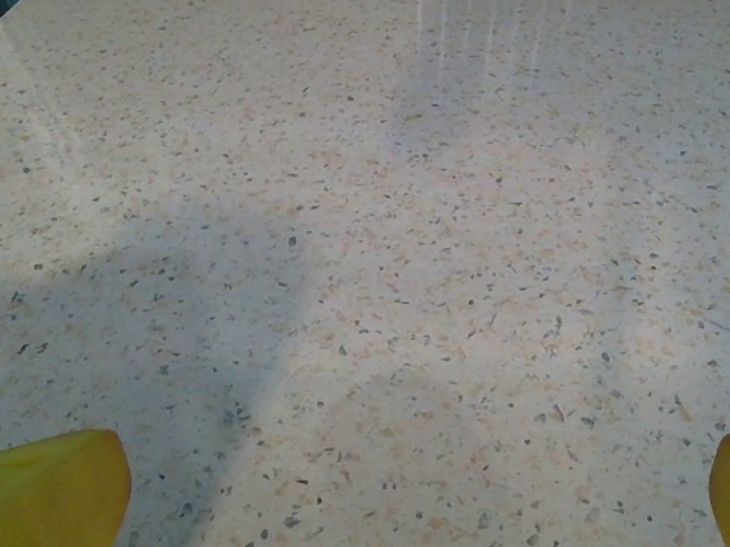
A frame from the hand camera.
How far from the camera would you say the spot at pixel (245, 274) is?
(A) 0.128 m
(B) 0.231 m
B

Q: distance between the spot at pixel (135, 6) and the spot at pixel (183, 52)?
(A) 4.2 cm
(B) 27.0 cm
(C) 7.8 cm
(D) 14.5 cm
C

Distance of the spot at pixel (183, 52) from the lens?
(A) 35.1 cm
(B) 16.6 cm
A

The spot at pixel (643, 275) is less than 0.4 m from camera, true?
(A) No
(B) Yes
B

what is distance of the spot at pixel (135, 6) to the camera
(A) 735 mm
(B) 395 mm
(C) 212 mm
B

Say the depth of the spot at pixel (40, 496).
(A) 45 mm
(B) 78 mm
B

